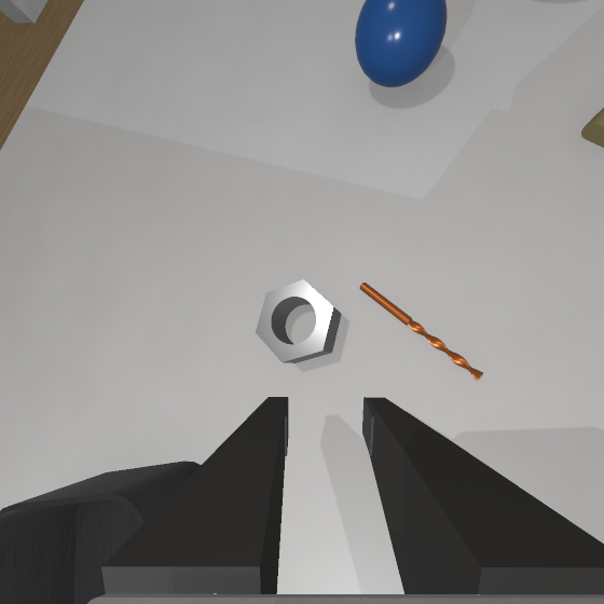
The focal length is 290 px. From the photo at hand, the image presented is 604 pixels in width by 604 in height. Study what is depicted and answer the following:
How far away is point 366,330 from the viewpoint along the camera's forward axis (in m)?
0.158

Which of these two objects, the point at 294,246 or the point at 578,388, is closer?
the point at 578,388

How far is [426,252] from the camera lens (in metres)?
0.156

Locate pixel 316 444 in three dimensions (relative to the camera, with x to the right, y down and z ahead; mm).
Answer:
(8, 75, 154)

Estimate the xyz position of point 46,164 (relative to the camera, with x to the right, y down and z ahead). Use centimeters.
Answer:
(-25.8, -13.9, 29.6)

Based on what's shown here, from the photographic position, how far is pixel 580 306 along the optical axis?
13.0 centimetres

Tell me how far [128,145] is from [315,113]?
6.83 inches

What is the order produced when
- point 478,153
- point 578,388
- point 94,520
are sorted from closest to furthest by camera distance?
point 578,388 < point 478,153 < point 94,520

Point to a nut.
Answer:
(282, 311)

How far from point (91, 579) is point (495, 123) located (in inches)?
13.86

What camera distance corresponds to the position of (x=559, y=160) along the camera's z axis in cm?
14.5

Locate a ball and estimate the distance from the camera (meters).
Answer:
[399, 39], 0.147 meters

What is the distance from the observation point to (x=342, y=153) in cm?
18.6

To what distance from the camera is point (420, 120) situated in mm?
174

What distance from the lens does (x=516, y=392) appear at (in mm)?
131

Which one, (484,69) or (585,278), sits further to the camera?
(484,69)

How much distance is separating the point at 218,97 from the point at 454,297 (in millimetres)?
233

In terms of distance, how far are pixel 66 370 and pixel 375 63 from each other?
0.965ft

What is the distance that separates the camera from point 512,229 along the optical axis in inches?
5.72
